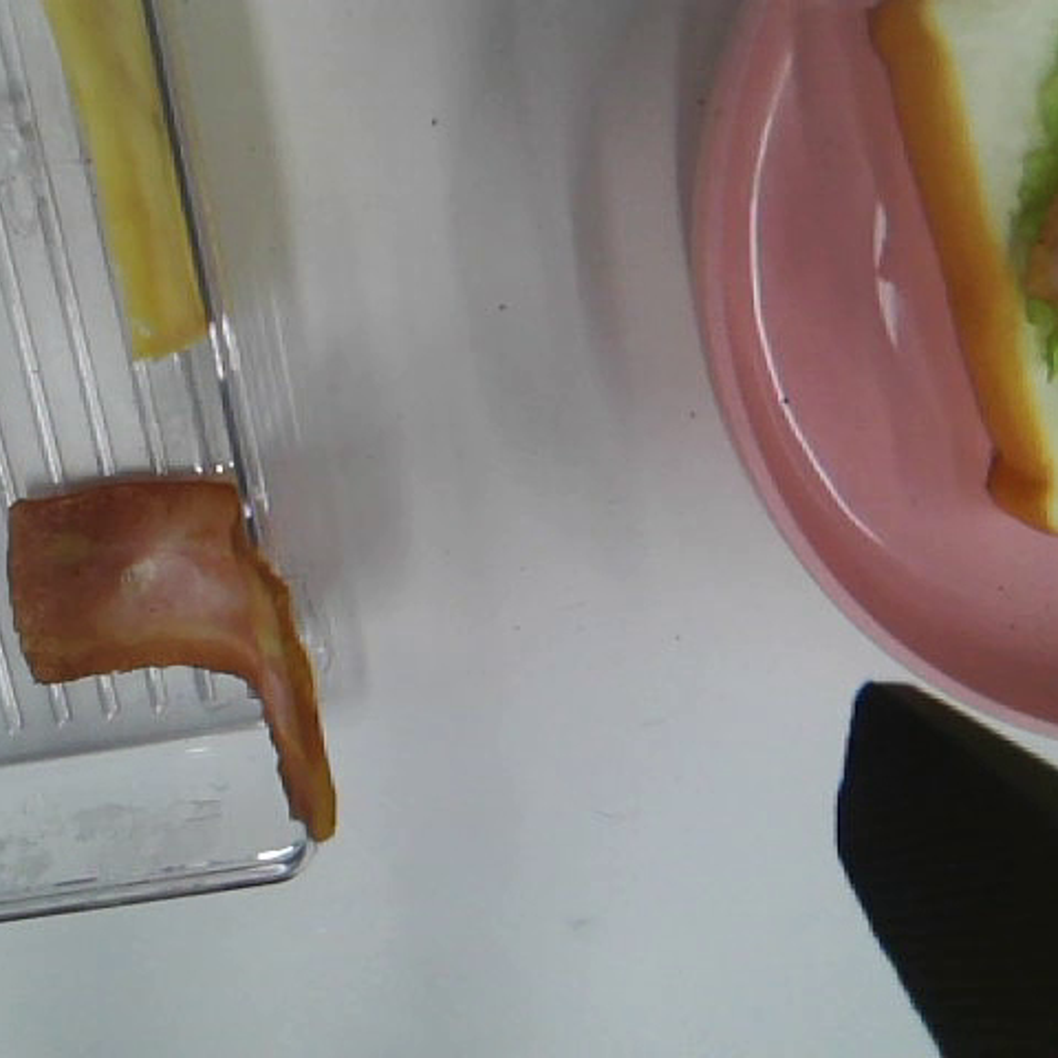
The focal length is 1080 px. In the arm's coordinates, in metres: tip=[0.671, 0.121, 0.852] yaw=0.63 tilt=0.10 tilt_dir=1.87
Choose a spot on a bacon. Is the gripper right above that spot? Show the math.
Bacon: pixel (133, 574)
Spot straight below the gripper: (383, 475)
Error right in the picture ≈ -0.053 m
Error up in the picture ≈ -0.021 m
Picture right, in the arm's axes = (cos(yaw), sin(yaw)) = (cos(0.63), sin(0.63)) = (0.808, 0.589)
Picture up, in the arm's axes = (-sin(yaw), cos(yaw)) = (-0.589, 0.808)
Move = error right × picture right + error up × picture up = -0.053 × (0.808, 0.589) + (-0.021) × (-0.589, 0.808) = (-0.030, -0.048) m
New position = tip + move = (0.671, 0.121) + (-0.030, -0.048) = (0.641, 0.073) m
Distance to move = √((-0.030)² + (-0.048)²) = 0.057 m
Lined up (within 0.02 m)? 0.057 ≥ 0.02, so no
